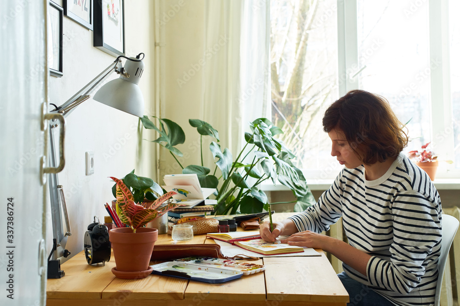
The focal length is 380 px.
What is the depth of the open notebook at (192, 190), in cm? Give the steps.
Edges: (164, 188), (216, 188)
True size ~ 24.0 cm
Size in the image = 216 - 164 = 52 px
Distance from the camera = focal length * true size / size in the image = 380 * 24.0 / 52 = 175.4 cm
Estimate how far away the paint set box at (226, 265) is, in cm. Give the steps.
Edges: (175, 261), (265, 268)
True size ~ 25.7 cm
Size in the image = sqrt((265 - 175)**2 + (268 - 261)**2) = 90 px
Distance from the camera = focal length * true size / size in the image = 380 * 25.7 / 90 = 108.5 cm
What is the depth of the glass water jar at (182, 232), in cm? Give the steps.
Edges: (171, 232), (193, 232)
True size ~ 7.6 cm
Size in the image = 193 - 171 = 22 px
Distance from the camera = focal length * true size / size in the image = 380 * 7.6 / 22 = 131.3 cm
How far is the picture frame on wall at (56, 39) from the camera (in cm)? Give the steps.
Edges: (55, 3), (55, 76)
True size ~ 22.8 cm
Size in the image = 76 - 3 = 73 px
Distance from the camera = focal length * true size / size in the image = 380 * 22.8 / 73 = 118.7 cm
